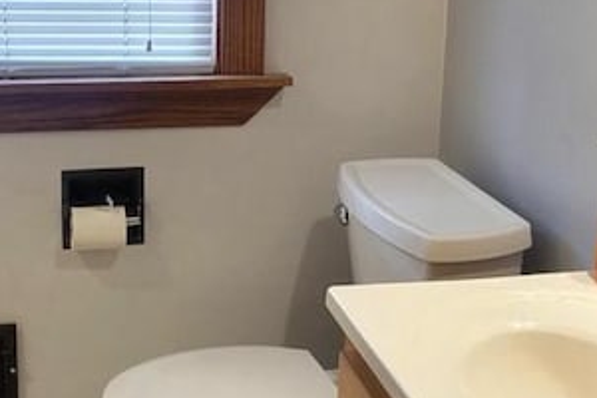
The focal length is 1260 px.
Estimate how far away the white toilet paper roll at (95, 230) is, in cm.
246.3
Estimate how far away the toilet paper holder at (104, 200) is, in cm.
251.2
